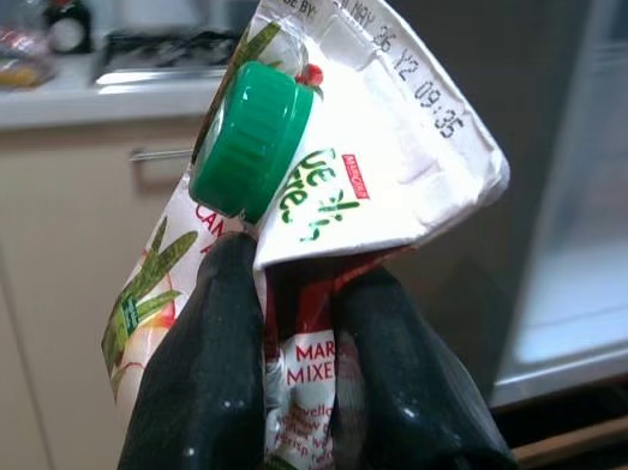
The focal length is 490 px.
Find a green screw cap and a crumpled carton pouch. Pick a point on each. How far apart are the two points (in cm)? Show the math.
Green screw cap: at (253, 142), depth ≈ 8.1 cm
Crumpled carton pouch: at (344, 178), depth ≈ 7.6 cm
Offset across the image ≈ 1.5 cm
Depth offset = 8.1 − 7.6 = 0.5 cm
Distance = √(offset across the image² + depth offset²) = √(1.5² + 0.5²) = 1.6 cm
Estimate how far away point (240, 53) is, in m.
0.102
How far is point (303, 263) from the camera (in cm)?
7.3
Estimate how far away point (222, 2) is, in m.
0.888
